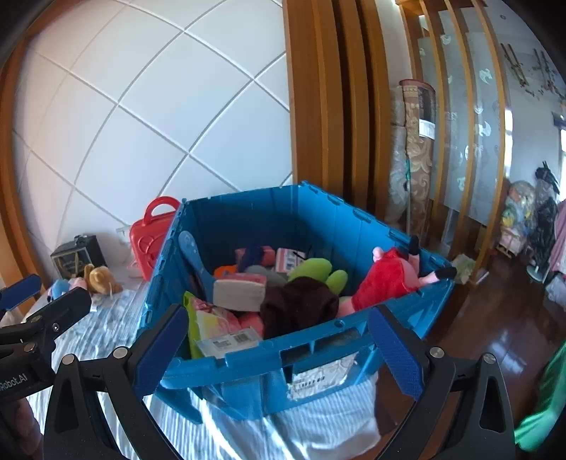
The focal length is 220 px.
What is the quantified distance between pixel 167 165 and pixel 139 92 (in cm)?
34.4

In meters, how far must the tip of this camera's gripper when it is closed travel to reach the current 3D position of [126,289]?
0.797

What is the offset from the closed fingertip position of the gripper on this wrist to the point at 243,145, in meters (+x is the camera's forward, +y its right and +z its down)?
(0.627, -0.129, -0.390)

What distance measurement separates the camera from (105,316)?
0.533 metres

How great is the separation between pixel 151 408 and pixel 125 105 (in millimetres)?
978

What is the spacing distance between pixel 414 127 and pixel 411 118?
5.4 centimetres

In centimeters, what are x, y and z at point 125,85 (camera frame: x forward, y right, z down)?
(52.6, -59.1, -60.3)

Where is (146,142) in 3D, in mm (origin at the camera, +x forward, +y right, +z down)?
(690, -520, -390)

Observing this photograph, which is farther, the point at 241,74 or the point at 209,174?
the point at 209,174

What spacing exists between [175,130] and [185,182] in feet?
0.726

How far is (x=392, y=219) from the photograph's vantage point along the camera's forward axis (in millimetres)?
1061

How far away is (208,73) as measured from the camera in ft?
1.981

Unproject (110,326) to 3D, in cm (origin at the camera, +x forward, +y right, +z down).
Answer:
(50.5, -53.4, 27.2)

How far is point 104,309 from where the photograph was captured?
1.850 ft

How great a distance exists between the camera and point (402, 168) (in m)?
0.929

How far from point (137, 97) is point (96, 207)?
507 mm

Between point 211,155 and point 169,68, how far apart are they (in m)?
0.416

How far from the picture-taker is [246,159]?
0.784 meters

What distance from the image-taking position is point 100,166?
655 millimetres

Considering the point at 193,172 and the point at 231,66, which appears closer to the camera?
the point at 231,66

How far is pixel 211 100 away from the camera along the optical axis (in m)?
0.663

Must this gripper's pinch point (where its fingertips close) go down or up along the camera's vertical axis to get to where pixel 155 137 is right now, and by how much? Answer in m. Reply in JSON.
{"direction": "up", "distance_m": 0.440}

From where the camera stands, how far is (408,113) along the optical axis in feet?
2.813
